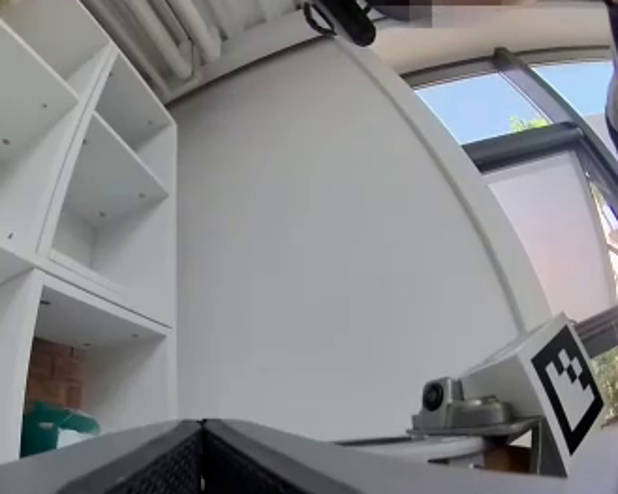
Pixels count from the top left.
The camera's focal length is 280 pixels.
Query: Is point x=271, y=457 more than 5 cm from where the picture was taken? Write 1 for yes and 0 for no.
Result: 1
Query: Measure point x=74, y=399 to point x=318, y=493, straight line.
Result: 72.3 cm
Query: What distance is point x=427, y=397 from the camera at?
Result: 18.5 cm
Query: Do you think point x=389, y=325 or point x=318, y=493 is closer to the camera?
Result: point x=318, y=493
Query: So is point x=290, y=121 further from the camera than 190 cm, would you say? Write 1 for yes and 0 for no.
Result: 0
Query: Give me the depth of point x=74, y=399.
Result: 44.6 cm
